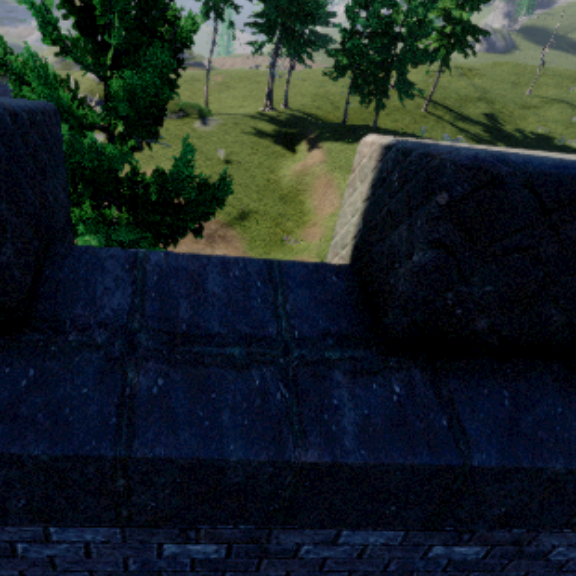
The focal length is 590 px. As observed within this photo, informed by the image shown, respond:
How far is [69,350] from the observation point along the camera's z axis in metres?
2.50

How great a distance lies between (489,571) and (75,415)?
7.67 feet

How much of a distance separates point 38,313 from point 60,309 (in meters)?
0.10

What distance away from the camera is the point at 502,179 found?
2.30 meters

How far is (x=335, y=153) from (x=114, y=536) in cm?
3171

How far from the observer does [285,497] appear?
2.44m

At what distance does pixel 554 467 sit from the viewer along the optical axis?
97.5 inches

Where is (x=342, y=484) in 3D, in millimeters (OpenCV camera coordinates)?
(224, 819, 2406)

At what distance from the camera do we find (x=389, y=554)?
9.45 ft

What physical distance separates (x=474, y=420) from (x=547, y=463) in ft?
1.07

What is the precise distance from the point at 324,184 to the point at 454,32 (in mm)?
15893

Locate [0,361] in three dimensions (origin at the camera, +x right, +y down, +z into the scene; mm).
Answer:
(-1196, 310, 2382)

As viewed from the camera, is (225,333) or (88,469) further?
(225,333)

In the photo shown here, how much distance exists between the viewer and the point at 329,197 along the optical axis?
30.5 metres

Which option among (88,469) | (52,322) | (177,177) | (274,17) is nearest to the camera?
(88,469)

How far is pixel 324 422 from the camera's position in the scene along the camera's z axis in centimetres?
243

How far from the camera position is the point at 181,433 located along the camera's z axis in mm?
2262

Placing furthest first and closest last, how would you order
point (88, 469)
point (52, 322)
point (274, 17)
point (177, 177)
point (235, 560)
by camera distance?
point (274, 17) > point (177, 177) > point (235, 560) > point (52, 322) > point (88, 469)

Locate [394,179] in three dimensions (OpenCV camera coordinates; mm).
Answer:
(484, -484, 2852)

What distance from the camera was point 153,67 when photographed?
24.3 feet

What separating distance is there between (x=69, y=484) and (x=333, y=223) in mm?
26337

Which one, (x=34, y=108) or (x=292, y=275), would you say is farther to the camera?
(x=292, y=275)

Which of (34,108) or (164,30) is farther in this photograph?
(164,30)
